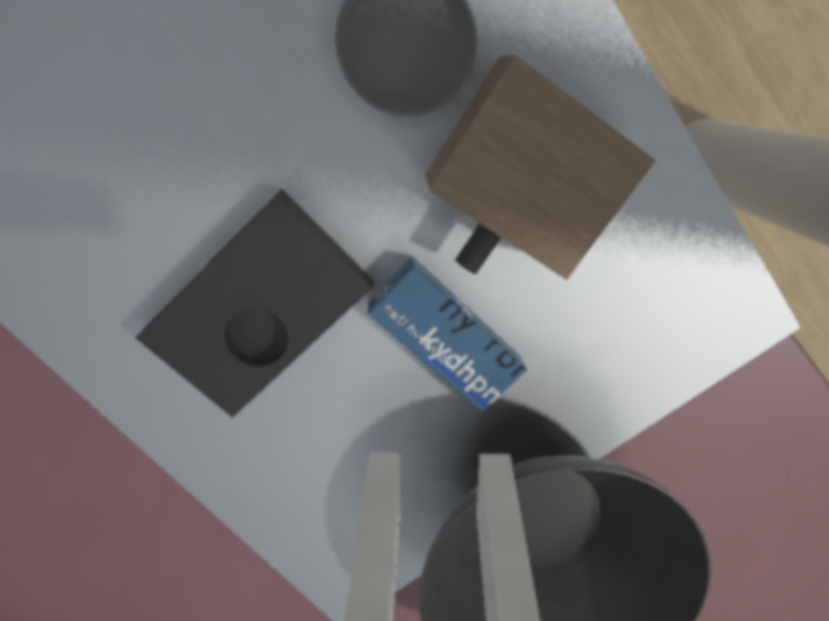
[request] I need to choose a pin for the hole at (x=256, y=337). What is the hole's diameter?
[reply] 28 millimeters
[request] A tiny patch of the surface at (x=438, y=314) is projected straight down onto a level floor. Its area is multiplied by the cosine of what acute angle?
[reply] 0 degrees
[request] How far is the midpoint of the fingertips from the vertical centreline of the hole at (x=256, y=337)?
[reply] 72 millimeters
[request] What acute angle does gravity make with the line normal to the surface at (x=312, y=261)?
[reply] 0 degrees
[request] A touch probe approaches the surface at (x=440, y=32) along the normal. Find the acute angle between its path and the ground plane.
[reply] 90 degrees
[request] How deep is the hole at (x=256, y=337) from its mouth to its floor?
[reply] 9 millimeters
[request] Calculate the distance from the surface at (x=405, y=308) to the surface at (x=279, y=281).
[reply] 55 millimeters
